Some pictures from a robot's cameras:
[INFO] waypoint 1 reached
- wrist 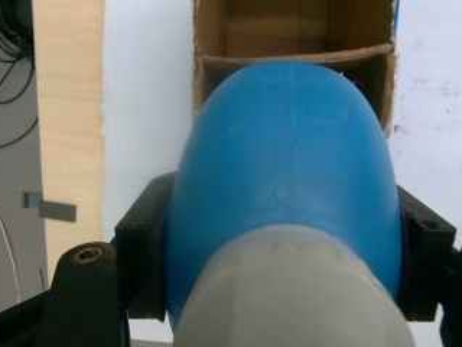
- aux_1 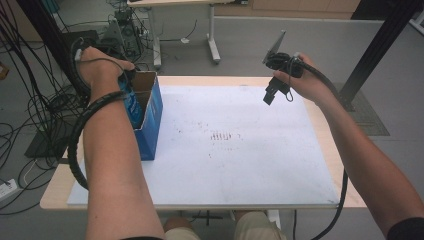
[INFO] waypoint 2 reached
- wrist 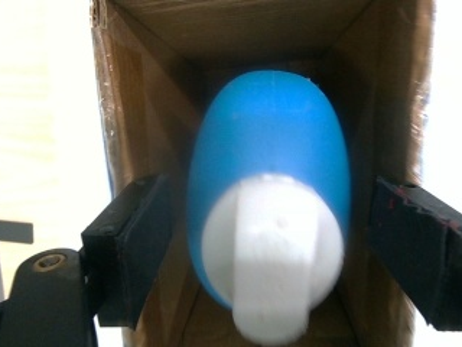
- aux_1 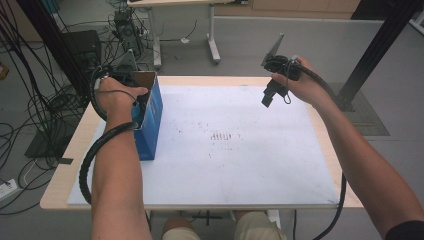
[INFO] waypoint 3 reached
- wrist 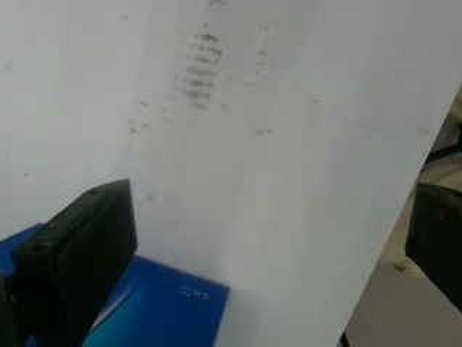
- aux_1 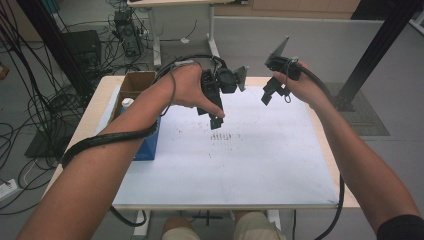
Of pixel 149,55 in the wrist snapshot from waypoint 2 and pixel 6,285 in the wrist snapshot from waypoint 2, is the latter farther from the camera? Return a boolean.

true

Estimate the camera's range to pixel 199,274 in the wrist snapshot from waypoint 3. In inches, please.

14.4 in

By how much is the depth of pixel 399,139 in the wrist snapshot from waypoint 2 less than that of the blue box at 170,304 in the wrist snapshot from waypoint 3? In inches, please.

8.2 in

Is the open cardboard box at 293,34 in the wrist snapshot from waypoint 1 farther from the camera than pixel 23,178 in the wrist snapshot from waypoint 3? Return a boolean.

false

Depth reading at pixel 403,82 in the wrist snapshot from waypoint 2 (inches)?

4.0 in

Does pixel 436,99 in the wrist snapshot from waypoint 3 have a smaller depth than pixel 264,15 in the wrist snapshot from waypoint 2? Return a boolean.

false

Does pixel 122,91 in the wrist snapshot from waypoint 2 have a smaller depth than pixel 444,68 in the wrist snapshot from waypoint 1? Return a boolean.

true

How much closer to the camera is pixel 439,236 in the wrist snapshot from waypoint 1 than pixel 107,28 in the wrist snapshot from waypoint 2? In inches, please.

1.0 in

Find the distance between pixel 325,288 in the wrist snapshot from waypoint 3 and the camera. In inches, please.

13.8 in

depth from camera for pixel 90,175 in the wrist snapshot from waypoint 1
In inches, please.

14.5 in

